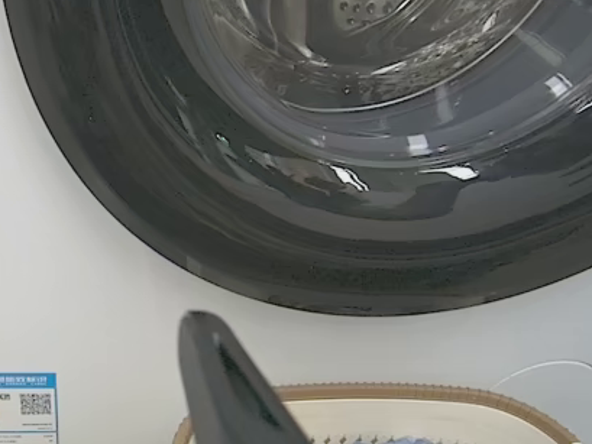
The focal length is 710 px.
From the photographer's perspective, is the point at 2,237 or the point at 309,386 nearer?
the point at 2,237

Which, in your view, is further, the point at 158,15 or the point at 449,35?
the point at 449,35

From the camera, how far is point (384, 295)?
1.669 ft

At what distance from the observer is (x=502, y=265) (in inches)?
20.28

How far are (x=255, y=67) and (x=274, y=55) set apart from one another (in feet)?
0.06

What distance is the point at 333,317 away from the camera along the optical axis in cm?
55.6

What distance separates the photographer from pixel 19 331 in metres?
0.49

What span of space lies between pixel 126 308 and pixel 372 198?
179mm

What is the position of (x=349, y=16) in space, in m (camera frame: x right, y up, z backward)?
(0.032, 0.128, -0.476)

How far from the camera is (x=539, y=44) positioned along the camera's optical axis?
509mm

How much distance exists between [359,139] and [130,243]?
162 mm

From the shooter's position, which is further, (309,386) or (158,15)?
(309,386)

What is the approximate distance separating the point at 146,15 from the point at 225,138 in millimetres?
90

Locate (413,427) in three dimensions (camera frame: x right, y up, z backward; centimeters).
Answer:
(8.4, -15.6, -59.3)

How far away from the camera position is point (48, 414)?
21.24 inches

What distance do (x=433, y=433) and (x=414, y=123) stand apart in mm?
241

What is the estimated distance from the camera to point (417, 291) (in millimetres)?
512

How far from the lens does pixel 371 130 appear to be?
502mm

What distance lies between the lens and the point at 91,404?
0.54m

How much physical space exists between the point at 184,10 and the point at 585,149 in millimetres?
263

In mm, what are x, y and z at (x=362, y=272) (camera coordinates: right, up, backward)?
(40, -33, -497)
